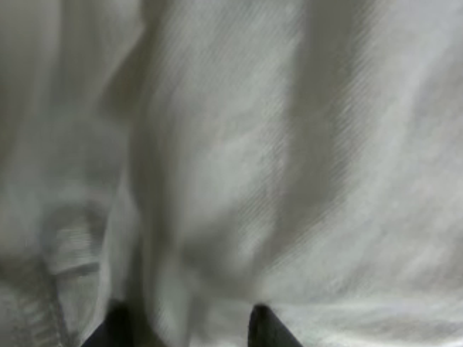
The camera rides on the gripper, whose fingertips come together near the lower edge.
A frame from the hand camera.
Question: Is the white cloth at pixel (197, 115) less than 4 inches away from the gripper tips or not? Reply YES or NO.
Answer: YES

